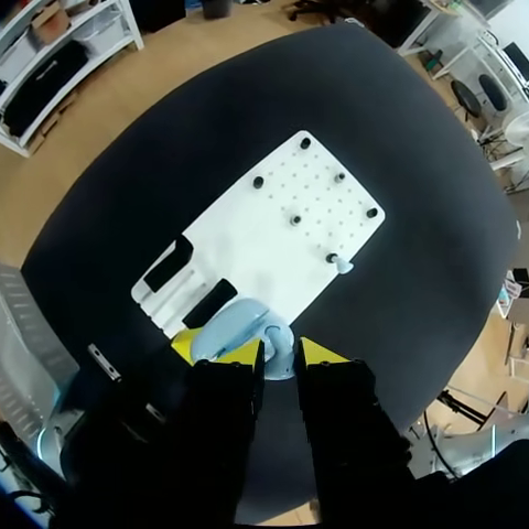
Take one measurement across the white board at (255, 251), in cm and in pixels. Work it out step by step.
True span: about 15.8 cm
Edge pixels: (210, 206), (308, 304)
Span in the image = sqrt((308 - 210)^2 + (304 - 206)^2) = 139 px
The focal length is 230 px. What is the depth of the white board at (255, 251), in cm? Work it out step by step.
Depth = focal length * true span / span in the image = 230 * 15.8 / 139 = 26.1 cm
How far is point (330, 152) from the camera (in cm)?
28.3
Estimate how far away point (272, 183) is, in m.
0.26
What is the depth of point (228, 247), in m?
0.25
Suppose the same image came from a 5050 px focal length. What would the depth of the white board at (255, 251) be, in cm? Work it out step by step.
Depth = focal length * true span / span in the image = 5050 * 15.8 / 139 = 574.0 cm
